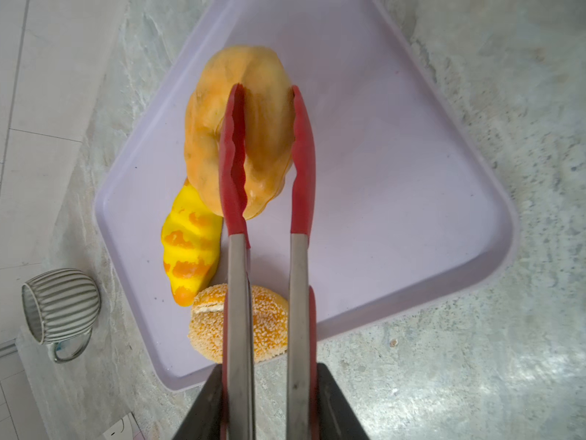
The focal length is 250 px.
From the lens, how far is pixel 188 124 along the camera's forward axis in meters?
0.153

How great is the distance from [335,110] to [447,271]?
12.4 centimetres

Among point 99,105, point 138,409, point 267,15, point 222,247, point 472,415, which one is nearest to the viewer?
point 472,415

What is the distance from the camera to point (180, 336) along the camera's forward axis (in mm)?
279

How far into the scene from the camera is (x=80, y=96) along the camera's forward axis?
0.335 meters

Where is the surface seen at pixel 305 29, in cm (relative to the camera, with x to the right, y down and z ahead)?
(0.7, -12.7, 18.9)

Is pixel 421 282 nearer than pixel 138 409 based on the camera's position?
Yes

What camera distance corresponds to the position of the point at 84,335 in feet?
1.160

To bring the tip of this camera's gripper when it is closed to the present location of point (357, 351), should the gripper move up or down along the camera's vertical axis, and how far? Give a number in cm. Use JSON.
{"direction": "down", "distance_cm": 3.9}

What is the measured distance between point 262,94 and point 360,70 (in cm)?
8.4

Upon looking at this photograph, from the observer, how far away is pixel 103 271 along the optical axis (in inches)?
13.99

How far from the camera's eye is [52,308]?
30.0cm

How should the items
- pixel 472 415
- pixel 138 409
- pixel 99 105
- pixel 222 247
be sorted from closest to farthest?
1. pixel 472 415
2. pixel 222 247
3. pixel 99 105
4. pixel 138 409

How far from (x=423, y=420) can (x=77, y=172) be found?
51.3cm

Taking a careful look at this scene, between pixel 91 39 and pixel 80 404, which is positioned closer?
pixel 91 39

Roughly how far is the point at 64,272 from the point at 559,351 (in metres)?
0.527

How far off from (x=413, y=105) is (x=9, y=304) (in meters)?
0.886

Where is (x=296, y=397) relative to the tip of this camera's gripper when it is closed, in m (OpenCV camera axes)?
(0.011, -0.009, -0.021)

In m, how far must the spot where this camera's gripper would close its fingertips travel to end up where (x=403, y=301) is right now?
0.116

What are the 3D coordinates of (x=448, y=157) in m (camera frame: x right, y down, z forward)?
(0.090, -0.034, 0.158)

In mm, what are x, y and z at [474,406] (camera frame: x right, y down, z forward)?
(115, 111, 161)

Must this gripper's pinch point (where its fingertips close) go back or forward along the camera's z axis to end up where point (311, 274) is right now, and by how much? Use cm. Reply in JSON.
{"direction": "forward", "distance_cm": 11.1}

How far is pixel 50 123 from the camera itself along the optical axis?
33.3 centimetres

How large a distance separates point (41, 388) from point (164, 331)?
0.621m

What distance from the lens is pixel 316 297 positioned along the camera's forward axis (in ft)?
0.658

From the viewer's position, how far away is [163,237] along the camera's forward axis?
0.221 meters

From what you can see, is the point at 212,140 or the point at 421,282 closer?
the point at 212,140
